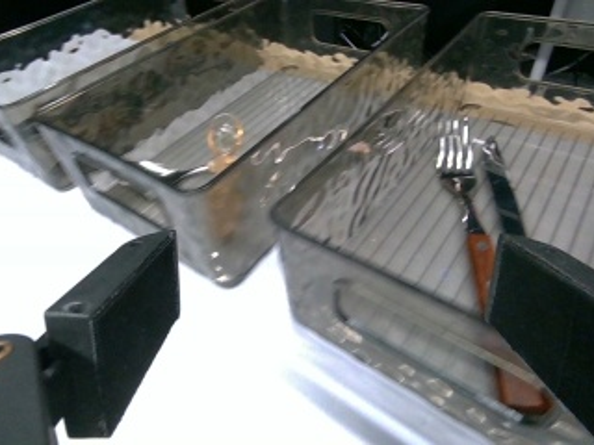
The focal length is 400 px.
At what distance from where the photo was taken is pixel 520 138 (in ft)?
1.01

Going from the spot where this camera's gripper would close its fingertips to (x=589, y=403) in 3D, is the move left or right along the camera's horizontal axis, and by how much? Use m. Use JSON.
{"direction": "right", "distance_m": 0.042}

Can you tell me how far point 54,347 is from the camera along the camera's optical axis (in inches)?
2.43

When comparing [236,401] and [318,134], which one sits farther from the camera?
[318,134]

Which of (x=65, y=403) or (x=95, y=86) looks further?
(x=95, y=86)

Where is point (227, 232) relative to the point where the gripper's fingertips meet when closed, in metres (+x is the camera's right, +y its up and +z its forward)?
(-0.044, 0.001, 0.099)

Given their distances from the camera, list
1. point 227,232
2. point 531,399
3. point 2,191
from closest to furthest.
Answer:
point 531,399 → point 227,232 → point 2,191

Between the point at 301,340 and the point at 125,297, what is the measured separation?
0.15 metres

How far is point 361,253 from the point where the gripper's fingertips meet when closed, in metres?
0.14

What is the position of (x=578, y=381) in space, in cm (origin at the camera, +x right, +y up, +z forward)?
(5.0, -2.8, 7.1)

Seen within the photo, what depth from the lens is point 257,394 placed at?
19.2 centimetres

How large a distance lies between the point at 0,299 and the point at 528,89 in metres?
0.40

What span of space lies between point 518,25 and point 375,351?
10.24 inches

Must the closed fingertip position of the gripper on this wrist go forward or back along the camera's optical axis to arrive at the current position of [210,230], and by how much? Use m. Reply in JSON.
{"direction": "forward", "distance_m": 0.092}

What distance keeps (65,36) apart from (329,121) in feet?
1.09

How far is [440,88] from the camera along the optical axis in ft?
0.92

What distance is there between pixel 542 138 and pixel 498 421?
0.775 ft

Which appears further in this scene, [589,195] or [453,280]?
[589,195]

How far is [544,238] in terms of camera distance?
0.785 ft

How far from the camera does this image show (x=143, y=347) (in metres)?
0.08

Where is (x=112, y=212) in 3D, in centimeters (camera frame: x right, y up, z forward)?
(-12.6, 0.7, 27.4)

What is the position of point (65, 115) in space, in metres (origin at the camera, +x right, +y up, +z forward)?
(-0.160, 0.074, 0.276)

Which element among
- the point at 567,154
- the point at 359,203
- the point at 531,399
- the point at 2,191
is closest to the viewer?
the point at 531,399

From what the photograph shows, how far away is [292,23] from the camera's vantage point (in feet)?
1.30

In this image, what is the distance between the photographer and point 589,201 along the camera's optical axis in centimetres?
25.6

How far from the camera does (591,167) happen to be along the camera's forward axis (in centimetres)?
27.7

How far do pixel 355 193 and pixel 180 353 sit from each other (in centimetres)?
12.8
